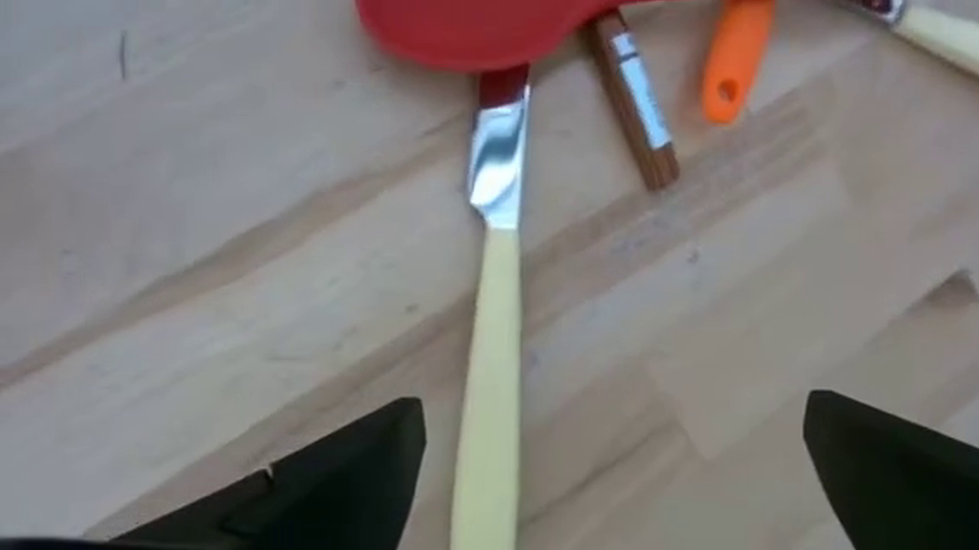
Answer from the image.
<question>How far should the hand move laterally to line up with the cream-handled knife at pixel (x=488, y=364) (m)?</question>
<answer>0.030 to the left</answer>
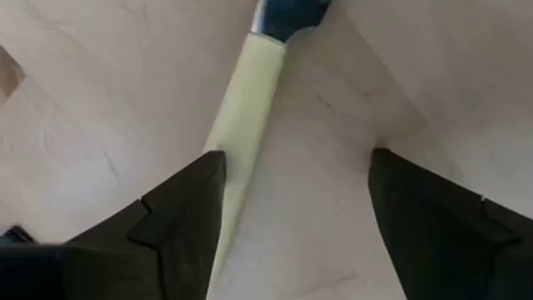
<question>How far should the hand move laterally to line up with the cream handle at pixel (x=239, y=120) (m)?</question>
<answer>0.015 to the left</answer>
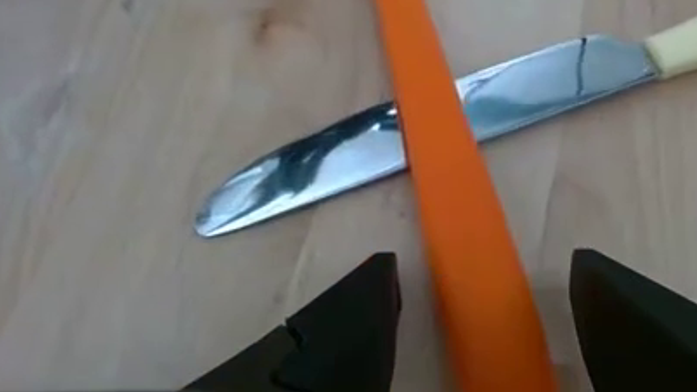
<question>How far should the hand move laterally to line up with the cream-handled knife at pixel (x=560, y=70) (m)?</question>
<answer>0.018 to the right</answer>
